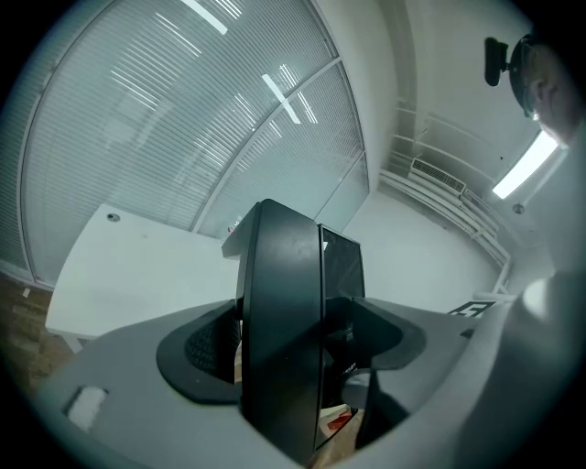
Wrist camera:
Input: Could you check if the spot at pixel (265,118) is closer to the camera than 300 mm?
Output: Nope.
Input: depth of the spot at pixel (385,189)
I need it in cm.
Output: 240.7 cm.
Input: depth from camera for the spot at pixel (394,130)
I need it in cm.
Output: 167.0 cm.
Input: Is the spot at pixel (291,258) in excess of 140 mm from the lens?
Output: Nope.
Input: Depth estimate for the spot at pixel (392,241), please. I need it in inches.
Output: 81.0 in.
